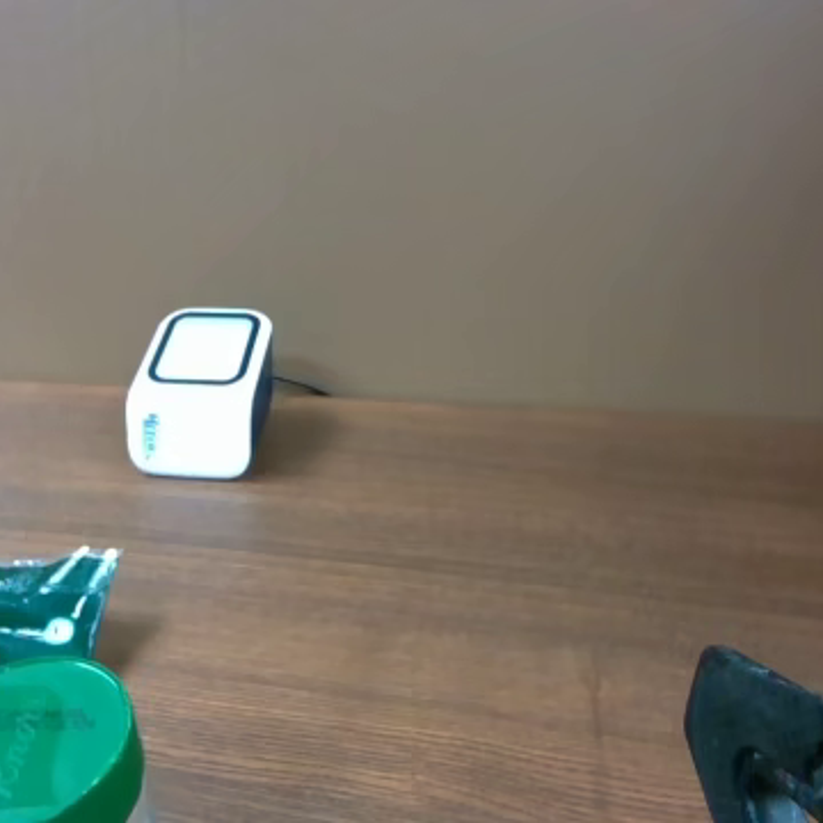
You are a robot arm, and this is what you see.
Moving forward 3in along where it's aimed, does the hand stay short of the jar @ (56, 755)? Answer yes or no. Answer: no
wrist view, fingers at the jar @ (56, 755), up or down? Answer in a sentence. Answer: To face the jar @ (56, 755) head-on, the arm should shift in its camera frame down.
Align with the jar @ (56, 755): left or right? Answer in a sentence. Answer: With respect to the fingers, the jar @ (56, 755) is located on the left.
